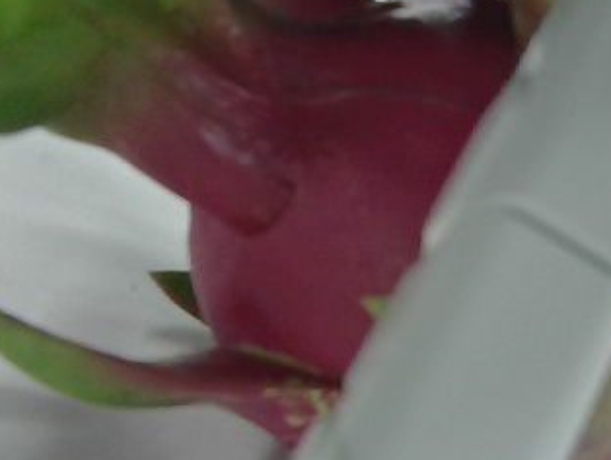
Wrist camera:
Input: Point x=512, y=86 and the fruit at x=353, y=262: which one is nearer to the camera?
[A] the fruit at x=353, y=262
[B] point x=512, y=86
Output: B
Input: Check if point x=454, y=322 is closer to camera than point x=456, y=98.
[A] No
[B] Yes
Output: B
Input: Compute the depth of point x=512, y=190 in camera coordinates.
[A] 0.03 m
[B] 0.15 m
[C] 0.07 m
Output: C
Input: For this image, determine the depth of point x=425, y=324.
[A] 0.15 m
[B] 0.07 m
Output: B
Input: Checking: how far is point x=168, y=421 from my camera right now?
[A] 0.20 m
[B] 0.04 m
[C] 0.12 m
[D] 0.07 m
Output: A
Input: Range to point x=427, y=38?
[A] 0.12 m
[B] 0.22 m
Output: A
